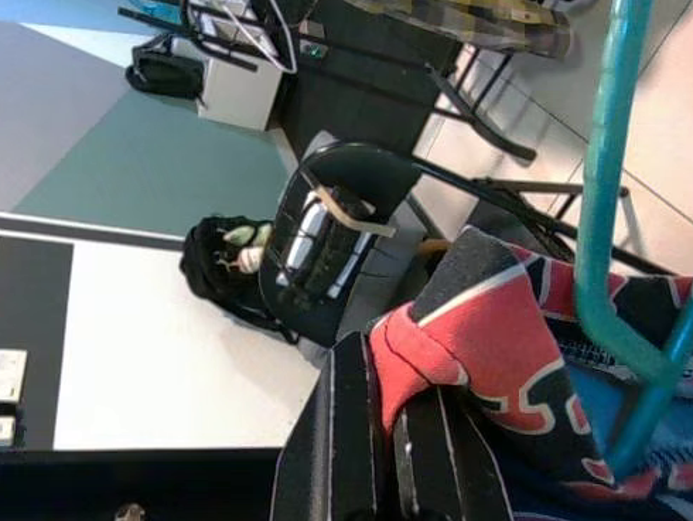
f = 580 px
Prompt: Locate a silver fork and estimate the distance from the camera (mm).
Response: I can't answer that: there isn't a silver fork in the photo.

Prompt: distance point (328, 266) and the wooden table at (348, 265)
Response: I can't see the wooden table here.

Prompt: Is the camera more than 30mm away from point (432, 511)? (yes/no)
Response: yes

